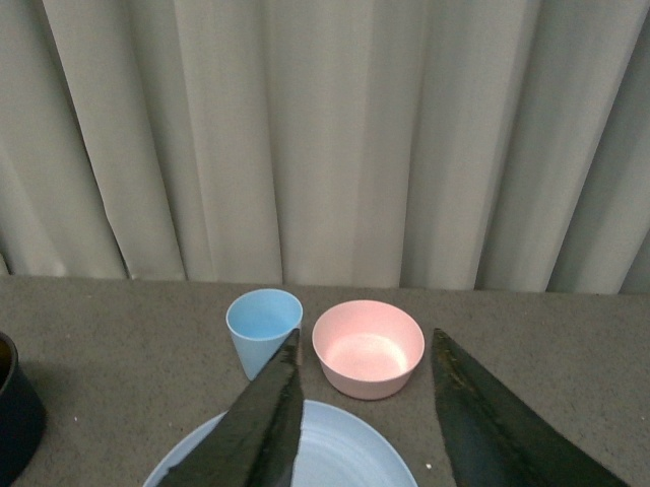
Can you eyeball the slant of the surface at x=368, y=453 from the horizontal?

45°

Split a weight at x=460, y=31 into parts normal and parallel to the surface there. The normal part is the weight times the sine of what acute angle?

2°

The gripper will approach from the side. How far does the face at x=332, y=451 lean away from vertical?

68°

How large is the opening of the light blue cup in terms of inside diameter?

72 millimetres

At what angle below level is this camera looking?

31°

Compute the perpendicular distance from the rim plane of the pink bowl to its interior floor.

42 millimetres

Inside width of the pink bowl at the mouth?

112 millimetres

